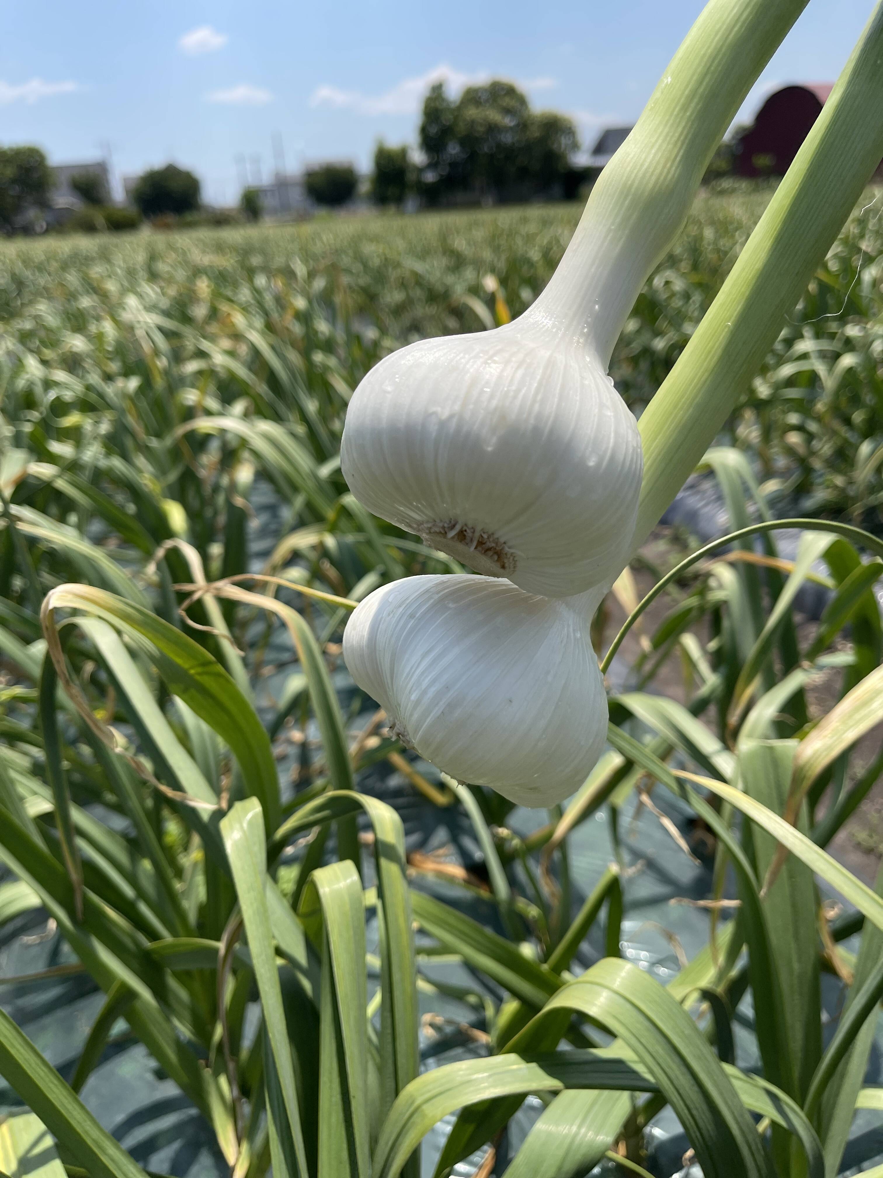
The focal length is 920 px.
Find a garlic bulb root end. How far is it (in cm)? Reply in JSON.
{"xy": [470, 547], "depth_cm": 18.5}
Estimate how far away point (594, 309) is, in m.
0.17
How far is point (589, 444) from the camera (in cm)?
16.3
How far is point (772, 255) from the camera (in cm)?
16.9
